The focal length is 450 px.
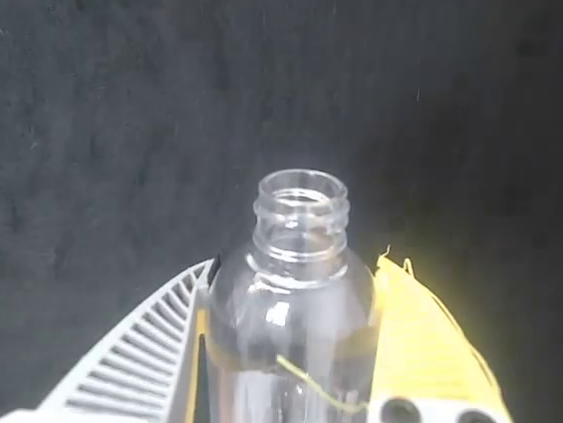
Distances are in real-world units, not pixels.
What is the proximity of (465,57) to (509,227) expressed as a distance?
7.4cm

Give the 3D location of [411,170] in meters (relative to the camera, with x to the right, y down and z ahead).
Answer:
(0.055, -0.018, 0.194)

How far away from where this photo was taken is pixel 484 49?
18.3 centimetres

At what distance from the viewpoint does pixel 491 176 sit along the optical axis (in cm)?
19.1

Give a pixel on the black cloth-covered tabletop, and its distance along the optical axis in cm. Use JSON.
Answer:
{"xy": [124, 96], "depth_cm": 19.8}

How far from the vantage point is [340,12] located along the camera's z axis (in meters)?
0.186

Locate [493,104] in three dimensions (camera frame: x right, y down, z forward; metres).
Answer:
(0.087, -0.044, 0.186)

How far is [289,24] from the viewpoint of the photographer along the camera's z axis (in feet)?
0.617

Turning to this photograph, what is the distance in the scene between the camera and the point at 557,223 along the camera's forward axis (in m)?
0.192

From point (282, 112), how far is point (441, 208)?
80 mm

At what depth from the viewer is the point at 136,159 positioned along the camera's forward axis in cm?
20.2

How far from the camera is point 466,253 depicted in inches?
7.75

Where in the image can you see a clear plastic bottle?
(301, 222)

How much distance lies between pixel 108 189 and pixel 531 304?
0.194 metres

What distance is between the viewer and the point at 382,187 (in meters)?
0.196

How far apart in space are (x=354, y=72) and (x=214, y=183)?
0.076 metres
